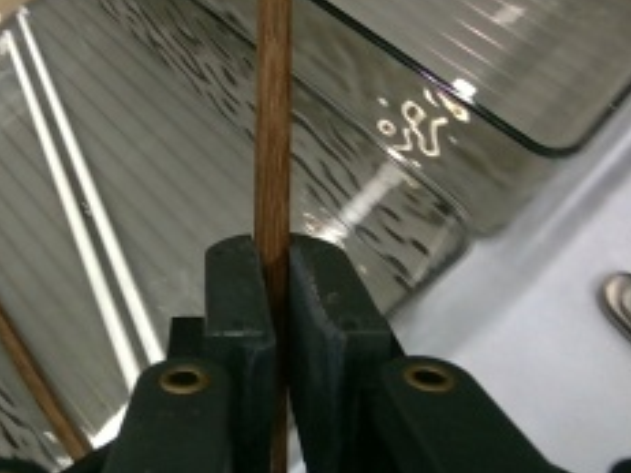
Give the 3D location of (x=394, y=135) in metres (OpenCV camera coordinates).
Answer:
(0.029, -0.038, 0.233)

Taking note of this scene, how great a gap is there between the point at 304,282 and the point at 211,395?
1.06 inches

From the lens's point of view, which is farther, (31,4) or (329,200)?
(31,4)

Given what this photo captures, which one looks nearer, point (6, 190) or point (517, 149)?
point (517, 149)

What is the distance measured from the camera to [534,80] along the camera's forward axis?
27.9 centimetres

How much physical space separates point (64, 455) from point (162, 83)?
0.17 m

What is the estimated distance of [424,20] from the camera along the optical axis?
29.0 centimetres

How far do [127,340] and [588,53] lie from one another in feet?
0.78

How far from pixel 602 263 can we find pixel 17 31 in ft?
0.96

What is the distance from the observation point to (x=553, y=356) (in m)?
0.24

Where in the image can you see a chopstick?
[271,121]

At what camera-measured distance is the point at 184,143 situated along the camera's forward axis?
0.872 feet

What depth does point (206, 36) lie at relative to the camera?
278 millimetres

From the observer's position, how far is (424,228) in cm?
25.4

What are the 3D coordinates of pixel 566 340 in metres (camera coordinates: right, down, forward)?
(0.093, 0.039, 0.241)

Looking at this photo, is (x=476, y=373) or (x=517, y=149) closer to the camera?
(x=517, y=149)

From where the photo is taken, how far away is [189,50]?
0.28 metres

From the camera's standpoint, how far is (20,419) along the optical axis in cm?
21.6
